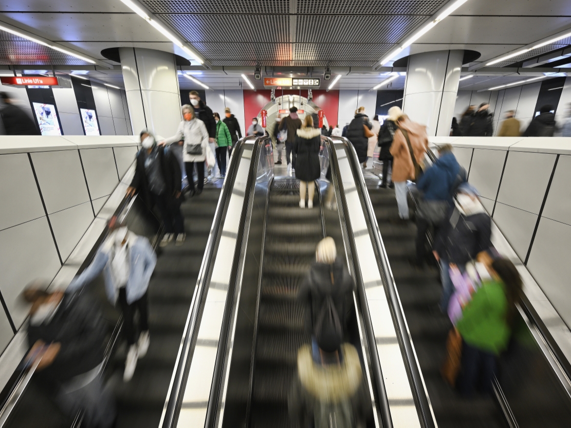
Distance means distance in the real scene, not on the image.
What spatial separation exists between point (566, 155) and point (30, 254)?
18.1 feet

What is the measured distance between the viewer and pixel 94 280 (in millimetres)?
2335

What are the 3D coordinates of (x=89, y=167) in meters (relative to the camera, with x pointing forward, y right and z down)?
(3.84, -2.71, -0.65)

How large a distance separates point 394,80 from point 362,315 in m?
15.0

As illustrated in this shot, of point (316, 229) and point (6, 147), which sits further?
point (316, 229)

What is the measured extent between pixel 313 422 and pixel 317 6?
6495 millimetres

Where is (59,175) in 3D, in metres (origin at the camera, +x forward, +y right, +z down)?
(3.28, -2.66, -0.45)

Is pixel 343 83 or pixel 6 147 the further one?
pixel 343 83

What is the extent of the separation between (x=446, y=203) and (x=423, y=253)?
80cm

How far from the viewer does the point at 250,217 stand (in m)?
3.90

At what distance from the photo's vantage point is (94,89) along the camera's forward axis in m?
15.0

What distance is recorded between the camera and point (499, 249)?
11.0 feet

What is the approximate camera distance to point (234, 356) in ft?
8.03

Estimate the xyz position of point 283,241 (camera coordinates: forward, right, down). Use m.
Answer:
(4.39, -0.02, 0.44)

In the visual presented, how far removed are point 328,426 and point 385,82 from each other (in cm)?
1631

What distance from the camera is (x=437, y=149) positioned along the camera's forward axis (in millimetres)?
5341

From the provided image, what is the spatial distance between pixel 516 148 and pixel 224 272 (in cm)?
390

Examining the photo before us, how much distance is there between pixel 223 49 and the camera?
8.15 metres

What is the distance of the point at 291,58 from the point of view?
9.34 meters

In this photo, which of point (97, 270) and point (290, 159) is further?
point (290, 159)

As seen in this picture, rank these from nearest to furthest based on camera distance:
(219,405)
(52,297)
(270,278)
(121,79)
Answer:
(52,297), (219,405), (270,278), (121,79)

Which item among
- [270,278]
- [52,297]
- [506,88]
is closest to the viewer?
[52,297]

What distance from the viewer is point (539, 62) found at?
372 inches
